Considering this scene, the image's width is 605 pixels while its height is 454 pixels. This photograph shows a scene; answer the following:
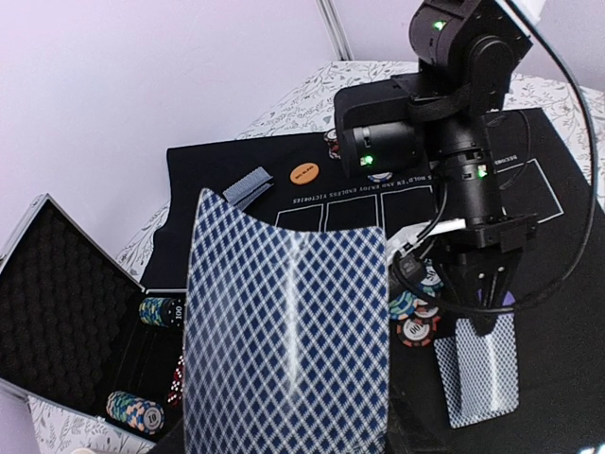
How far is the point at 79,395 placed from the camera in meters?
0.294

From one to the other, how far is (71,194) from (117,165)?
0.347 ft

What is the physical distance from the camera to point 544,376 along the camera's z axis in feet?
0.675

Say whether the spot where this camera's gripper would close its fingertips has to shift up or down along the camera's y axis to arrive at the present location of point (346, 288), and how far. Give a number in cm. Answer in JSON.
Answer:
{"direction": "up", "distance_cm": 3.4}

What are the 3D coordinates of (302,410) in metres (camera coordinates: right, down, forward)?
(0.001, 0.047, 0.071)

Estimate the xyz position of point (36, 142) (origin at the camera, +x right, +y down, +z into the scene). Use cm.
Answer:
(-45.4, -13.8, 41.4)

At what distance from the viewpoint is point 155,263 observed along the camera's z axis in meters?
0.513

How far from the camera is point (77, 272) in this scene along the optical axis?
325mm

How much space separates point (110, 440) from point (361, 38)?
3.339ft

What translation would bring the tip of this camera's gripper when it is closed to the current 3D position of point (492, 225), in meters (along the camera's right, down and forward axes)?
(0.129, -0.050, 0.097)

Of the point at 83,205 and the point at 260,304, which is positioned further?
the point at 83,205

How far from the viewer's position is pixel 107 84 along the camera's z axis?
47.6 cm

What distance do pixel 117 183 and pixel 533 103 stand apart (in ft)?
2.555

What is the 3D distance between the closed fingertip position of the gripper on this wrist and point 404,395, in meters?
0.214

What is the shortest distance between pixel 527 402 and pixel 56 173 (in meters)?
0.723

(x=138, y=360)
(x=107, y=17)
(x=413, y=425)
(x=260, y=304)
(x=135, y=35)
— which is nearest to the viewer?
(x=413, y=425)

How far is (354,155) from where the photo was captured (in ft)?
0.720

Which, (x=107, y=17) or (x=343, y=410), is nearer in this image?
(x=343, y=410)

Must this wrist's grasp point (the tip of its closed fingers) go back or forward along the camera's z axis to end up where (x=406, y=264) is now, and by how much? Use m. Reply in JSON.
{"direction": "forward", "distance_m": 0.119}

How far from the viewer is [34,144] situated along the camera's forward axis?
41.2 centimetres

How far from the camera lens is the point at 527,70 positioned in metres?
0.519

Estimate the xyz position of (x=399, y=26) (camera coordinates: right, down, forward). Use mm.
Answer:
(246, -485, 673)

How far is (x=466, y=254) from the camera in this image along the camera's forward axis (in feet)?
0.682

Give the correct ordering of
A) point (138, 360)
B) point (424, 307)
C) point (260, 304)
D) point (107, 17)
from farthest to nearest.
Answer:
point (107, 17) > point (138, 360) > point (424, 307) > point (260, 304)

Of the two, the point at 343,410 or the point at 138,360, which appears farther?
the point at 138,360

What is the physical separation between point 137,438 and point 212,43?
697 mm

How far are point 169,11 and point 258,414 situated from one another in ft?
2.219
